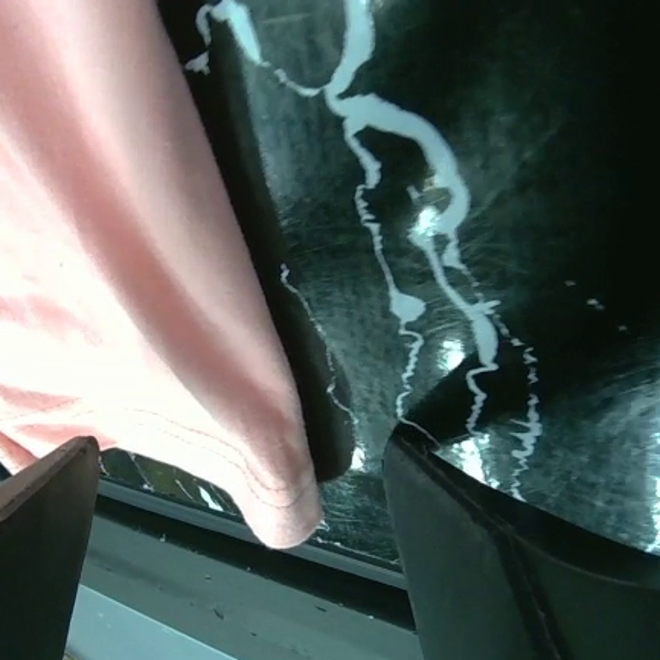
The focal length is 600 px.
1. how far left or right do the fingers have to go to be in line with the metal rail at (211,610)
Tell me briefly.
About 18mm left, I think.
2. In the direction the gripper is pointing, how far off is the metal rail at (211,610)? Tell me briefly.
Something like 28mm.
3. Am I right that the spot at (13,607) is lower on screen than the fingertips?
Yes.
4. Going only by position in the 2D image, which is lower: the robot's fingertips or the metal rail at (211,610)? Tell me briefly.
In the 2D image, the metal rail at (211,610) appears lower than the robot's fingertips.
